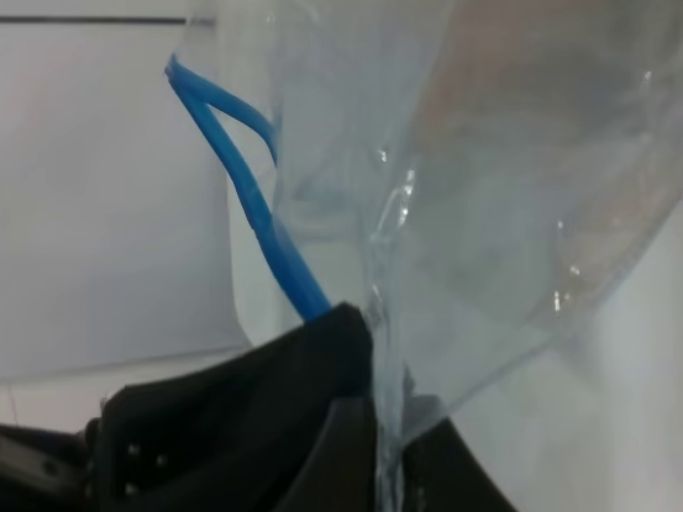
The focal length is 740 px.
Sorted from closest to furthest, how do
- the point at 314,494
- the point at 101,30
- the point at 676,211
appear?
the point at 314,494
the point at 676,211
the point at 101,30

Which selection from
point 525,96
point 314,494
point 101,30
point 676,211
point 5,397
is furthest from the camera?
point 5,397

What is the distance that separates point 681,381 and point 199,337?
0.866 m

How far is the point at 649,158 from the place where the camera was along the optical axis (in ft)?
0.817

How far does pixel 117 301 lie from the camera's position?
978 millimetres

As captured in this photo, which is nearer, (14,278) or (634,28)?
(634,28)

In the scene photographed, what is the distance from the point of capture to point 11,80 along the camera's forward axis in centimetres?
82.1

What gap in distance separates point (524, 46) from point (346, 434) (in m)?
0.235

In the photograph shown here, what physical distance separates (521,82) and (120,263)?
29.31 inches

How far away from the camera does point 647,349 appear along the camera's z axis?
0.802 ft

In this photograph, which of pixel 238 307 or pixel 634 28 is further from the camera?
pixel 238 307

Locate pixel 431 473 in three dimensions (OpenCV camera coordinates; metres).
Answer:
(0.011, 0.027, 0.092)

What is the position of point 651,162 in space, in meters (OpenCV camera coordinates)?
(0.103, -0.031, 0.247)

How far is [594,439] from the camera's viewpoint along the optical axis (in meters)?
0.276

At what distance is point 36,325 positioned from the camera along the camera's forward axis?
96.3 centimetres

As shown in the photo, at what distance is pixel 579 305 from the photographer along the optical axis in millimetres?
281

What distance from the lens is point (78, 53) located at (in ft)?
2.715

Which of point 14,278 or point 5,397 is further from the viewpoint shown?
point 5,397

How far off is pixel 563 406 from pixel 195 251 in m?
0.739

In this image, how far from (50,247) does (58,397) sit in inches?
21.57

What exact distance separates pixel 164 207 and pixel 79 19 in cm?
23.7

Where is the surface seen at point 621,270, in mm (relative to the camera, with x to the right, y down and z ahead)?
(97, 5, 257)

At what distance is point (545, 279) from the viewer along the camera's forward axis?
0.300 meters
